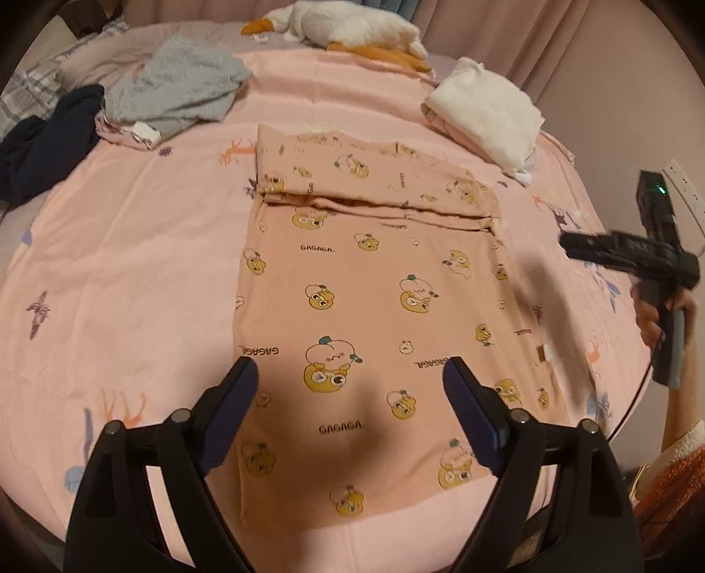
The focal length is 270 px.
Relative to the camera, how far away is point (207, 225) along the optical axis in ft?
0.793

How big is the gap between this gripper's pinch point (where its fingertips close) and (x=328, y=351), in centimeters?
8.1

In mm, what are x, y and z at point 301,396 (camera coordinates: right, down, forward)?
(-39, 79, 185)

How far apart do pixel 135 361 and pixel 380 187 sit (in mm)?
331

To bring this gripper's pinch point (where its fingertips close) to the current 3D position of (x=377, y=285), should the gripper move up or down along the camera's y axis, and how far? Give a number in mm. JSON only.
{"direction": "up", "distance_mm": 37}

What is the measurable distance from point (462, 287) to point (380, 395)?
0.153 meters

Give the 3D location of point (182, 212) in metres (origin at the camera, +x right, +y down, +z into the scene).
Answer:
(-0.186, -0.082, 0.243)

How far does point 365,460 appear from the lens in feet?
0.555

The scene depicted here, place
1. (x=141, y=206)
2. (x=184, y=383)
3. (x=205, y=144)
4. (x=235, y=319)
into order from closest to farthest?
(x=184, y=383)
(x=235, y=319)
(x=141, y=206)
(x=205, y=144)

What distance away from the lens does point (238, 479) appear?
5.53 inches

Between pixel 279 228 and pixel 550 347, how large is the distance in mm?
355

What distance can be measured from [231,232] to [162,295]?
93 millimetres

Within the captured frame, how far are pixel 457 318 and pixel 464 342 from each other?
0.026 meters

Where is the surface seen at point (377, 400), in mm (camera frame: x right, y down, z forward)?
(19, 87, 197)

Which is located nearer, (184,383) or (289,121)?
(184,383)

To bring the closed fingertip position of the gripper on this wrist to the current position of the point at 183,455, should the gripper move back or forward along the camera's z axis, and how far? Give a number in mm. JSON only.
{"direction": "back", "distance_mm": 79}

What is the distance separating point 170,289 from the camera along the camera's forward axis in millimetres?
199

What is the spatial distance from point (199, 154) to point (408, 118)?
1.374 ft

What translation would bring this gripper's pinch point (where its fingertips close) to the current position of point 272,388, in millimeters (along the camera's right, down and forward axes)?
(-59, 39, 52)

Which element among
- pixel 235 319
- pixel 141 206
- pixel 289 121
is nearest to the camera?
pixel 235 319

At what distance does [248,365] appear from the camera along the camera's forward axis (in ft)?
0.331

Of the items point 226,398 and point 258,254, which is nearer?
point 226,398

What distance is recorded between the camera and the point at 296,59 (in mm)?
398

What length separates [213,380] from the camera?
173mm

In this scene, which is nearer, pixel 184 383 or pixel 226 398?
pixel 226 398

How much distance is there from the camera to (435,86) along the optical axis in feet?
1.610

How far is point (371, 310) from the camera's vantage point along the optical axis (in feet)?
0.777
